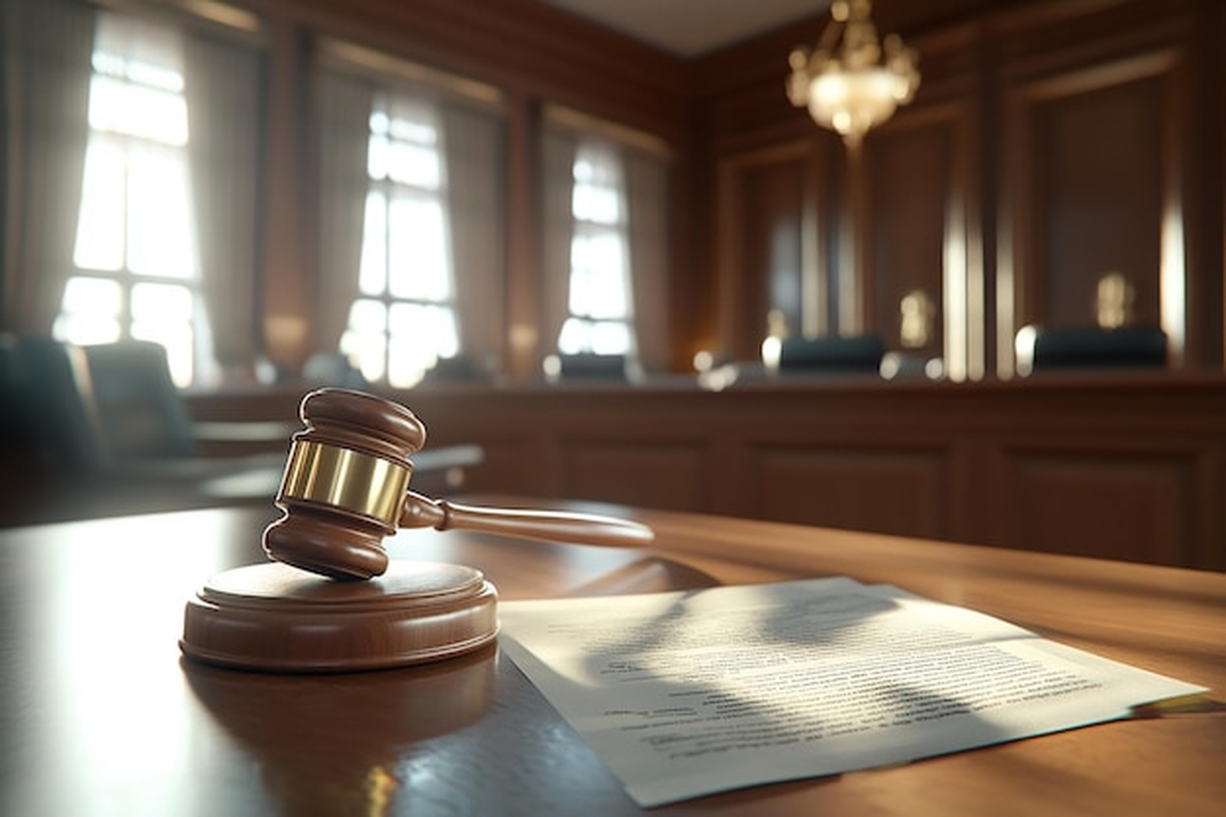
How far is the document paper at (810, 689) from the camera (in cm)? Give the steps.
Edges: (578, 734), (1205, 689)
True size ≈ 33.6 cm
Size in the image = √((1205 − 578)² + (734 − 689)²) = 629 px
Focal length ≈ 960 px
Distance = focal length × true size ÷ size in the image = 960 × 33.6 ÷ 629 = 51.3 cm
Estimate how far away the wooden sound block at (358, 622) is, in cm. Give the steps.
Edges: (183, 616), (497, 616)
True size ≈ 17.7 cm
Size in the image = 497 − 183 = 314 px
Distance = focal length × true size ÷ size in the image = 960 × 17.7 ÷ 314 = 54.1 cm
